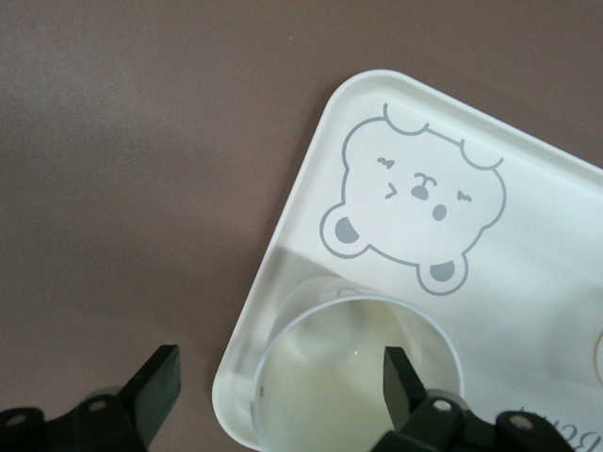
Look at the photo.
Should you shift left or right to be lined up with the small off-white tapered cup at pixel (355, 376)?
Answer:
Right
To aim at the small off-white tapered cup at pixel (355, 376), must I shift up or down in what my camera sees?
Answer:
Down
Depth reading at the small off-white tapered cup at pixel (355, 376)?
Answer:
About 20.0 centimetres
